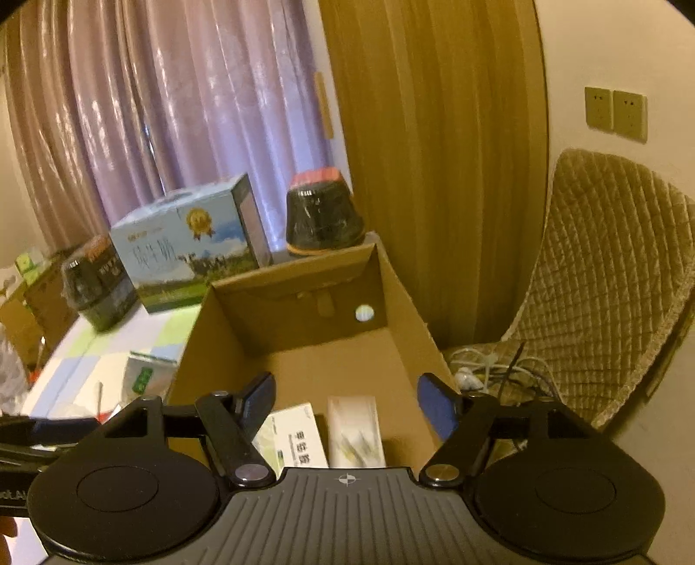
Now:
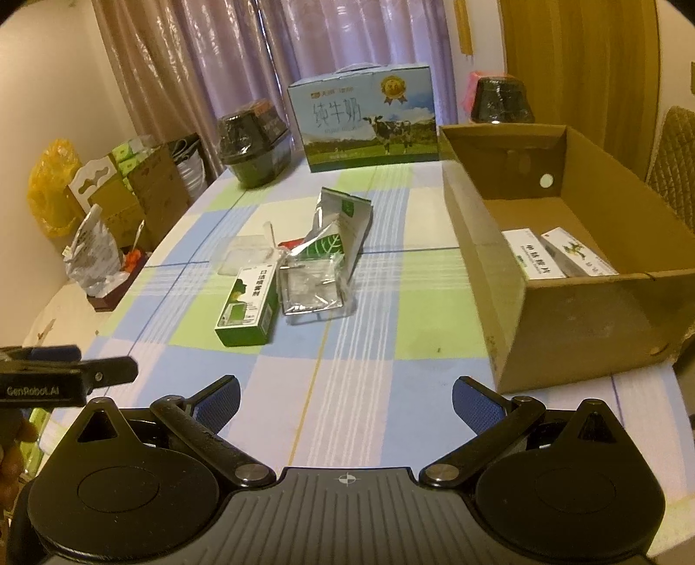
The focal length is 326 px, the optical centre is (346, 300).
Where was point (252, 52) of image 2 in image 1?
[137, 153]
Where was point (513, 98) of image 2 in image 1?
[324, 210]
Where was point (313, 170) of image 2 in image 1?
[149, 312]
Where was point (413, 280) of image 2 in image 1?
hidden
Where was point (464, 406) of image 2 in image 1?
on the gripper
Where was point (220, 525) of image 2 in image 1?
on the gripper
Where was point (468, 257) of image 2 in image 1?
hidden
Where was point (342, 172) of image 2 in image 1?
[172, 315]
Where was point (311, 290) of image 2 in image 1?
hidden
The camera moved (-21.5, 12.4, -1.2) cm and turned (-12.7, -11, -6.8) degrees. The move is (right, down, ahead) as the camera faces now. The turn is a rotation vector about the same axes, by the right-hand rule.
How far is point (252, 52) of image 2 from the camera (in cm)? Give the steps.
Same point in image 1: (137, 153)
Lens distortion: too large to triangulate
Depth ≈ 118.4 cm
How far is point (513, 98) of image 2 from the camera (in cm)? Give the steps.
Same point in image 1: (324, 210)
Lens distortion: too large to triangulate
Depth ≈ 43.7 cm
